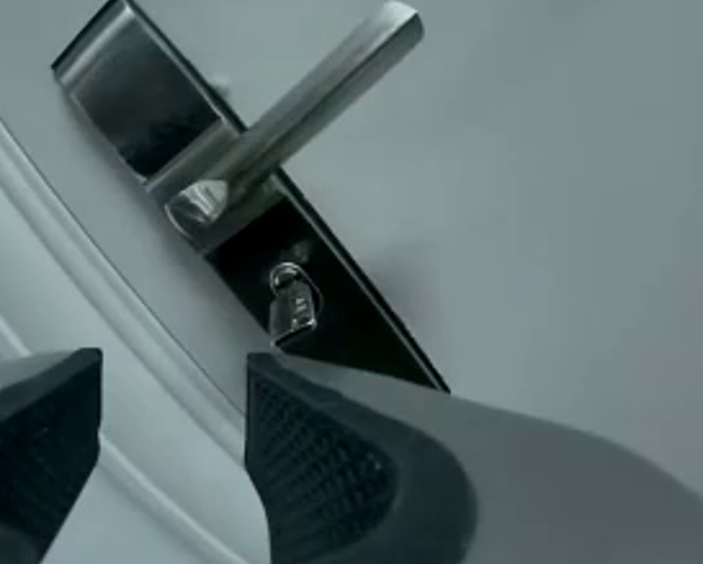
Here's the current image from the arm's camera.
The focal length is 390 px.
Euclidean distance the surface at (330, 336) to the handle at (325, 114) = 14 centimeters
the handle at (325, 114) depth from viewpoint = 14 centimeters
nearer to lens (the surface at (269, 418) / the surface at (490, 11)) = The surface at (269, 418)
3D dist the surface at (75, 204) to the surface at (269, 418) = 20 centimeters
